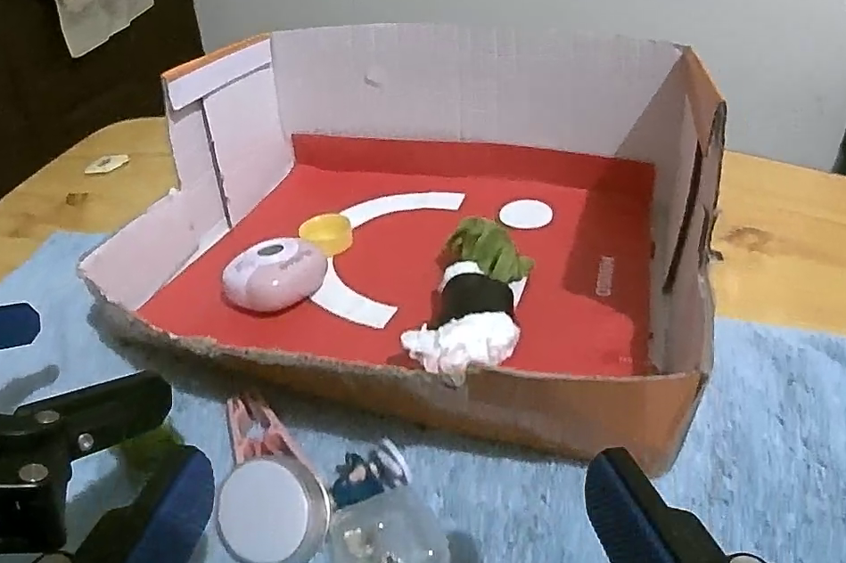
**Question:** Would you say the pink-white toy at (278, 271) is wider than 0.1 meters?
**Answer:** no

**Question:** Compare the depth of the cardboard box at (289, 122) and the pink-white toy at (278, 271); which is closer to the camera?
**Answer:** the pink-white toy

